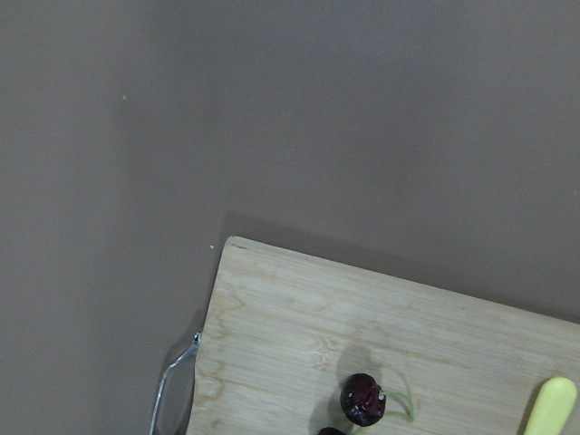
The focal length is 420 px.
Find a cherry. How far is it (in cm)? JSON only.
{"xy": [363, 401], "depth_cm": 23.3}
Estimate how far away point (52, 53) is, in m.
0.235
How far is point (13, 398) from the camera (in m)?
0.279
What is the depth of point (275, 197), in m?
0.248
